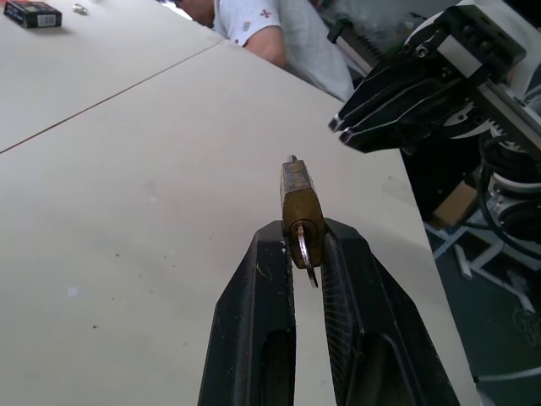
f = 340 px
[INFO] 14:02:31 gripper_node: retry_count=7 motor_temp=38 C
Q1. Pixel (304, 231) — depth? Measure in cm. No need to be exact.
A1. 9

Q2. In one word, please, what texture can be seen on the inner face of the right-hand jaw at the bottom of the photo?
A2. Ridged

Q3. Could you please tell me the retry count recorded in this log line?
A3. The retry count recorded is 7.

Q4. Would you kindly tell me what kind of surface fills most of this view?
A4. Most of the view is filled by a pale, off-white tabletop.

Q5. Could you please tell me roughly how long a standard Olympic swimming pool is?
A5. A standard Olympic swimming pool is 50 metres long.

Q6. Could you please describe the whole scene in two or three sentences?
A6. A black gripper holds a small brass-coloured padlock with a key in it above a pale table. Another black gripper reaches in from the upper right, and a person in a white top is partly visible at the top. A small dark box lies near the upper left corner.

